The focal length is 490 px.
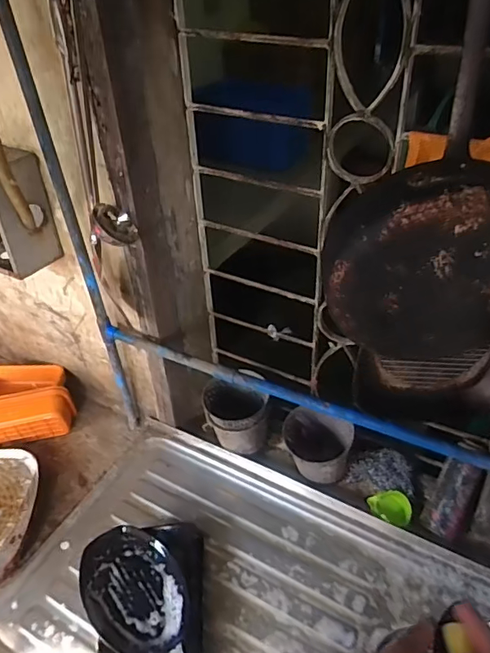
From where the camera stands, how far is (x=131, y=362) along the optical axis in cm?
106.2

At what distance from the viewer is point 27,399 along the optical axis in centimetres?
110.6

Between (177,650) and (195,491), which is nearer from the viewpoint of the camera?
(177,650)

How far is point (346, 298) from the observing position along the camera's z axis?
54.6 centimetres

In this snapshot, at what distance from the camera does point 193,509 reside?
1015 millimetres

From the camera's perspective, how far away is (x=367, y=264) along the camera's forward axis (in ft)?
1.662

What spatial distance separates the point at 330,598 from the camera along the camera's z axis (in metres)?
0.864

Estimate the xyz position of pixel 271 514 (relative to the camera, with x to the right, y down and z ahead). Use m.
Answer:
(0.052, 0.368, 0.981)

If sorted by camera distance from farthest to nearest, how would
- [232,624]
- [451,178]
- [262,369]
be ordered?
[262,369] → [232,624] → [451,178]

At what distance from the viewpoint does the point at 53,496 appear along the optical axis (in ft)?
3.412

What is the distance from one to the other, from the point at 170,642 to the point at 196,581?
9.6 cm

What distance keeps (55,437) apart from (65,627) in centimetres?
40.5

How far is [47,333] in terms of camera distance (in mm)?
1161

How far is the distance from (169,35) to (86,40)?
0.151 meters

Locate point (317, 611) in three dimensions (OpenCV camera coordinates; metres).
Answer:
(0.123, 0.479, 0.849)

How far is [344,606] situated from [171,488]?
0.398 metres

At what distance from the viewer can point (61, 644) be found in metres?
0.824

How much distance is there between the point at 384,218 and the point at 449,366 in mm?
401

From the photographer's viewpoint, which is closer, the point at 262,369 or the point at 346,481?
the point at 346,481

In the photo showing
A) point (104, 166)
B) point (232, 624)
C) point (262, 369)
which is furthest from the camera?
point (262, 369)

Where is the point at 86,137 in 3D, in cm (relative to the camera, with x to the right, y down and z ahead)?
(-23.1, -27.7, 71.7)

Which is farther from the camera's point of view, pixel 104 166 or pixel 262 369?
pixel 262 369

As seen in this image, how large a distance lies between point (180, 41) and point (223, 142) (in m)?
1.337
